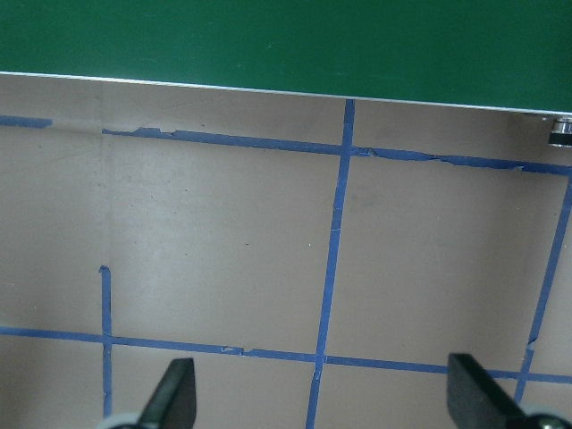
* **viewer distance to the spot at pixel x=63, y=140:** 42.7 centimeters
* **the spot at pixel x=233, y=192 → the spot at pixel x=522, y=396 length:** 41.2 centimeters
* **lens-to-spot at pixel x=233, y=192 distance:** 43.6 centimeters
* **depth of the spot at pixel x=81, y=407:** 49.6 centimeters
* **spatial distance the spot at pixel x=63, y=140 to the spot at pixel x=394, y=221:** 35.7 centimeters
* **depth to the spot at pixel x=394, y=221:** 44.0 centimeters
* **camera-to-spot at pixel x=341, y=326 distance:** 46.7 centimeters
